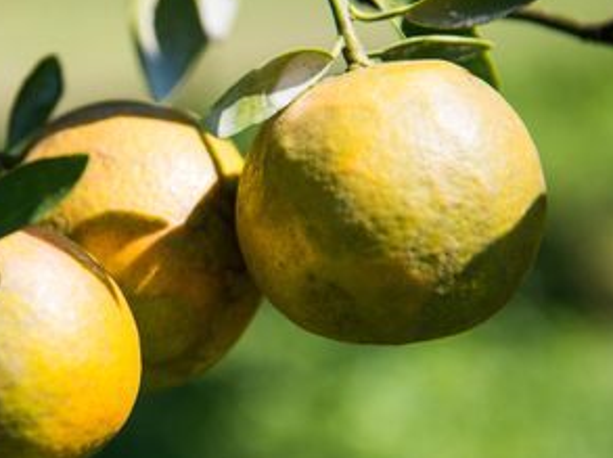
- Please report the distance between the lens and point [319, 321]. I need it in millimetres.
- about 580 mm
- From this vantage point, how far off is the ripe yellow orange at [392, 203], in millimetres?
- about 564 mm
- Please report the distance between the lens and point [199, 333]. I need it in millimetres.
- about 626 mm
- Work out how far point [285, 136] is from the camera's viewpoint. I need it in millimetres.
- about 575 mm
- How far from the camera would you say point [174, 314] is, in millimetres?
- about 619 mm
